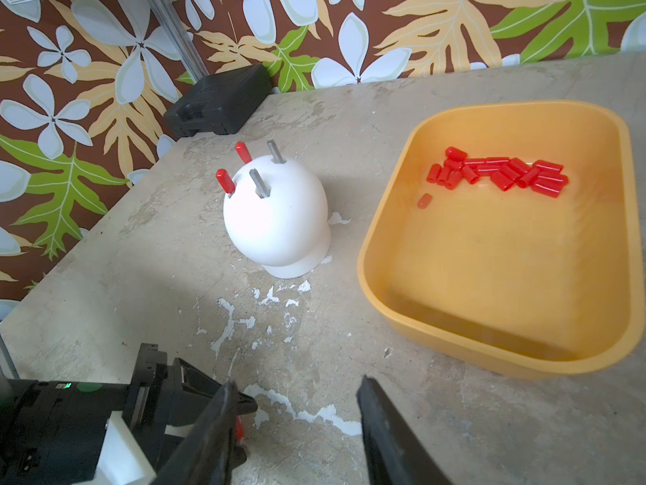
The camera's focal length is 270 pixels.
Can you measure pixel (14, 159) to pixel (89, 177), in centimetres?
Approximately 12.4cm.

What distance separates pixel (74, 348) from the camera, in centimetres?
Approximately 36.8cm.

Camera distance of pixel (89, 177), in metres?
Approximately 0.586m.

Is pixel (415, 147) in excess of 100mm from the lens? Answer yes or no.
Yes.

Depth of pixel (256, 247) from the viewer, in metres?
Approximately 0.270m.

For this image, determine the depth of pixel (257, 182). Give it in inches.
Approximately 9.7in.

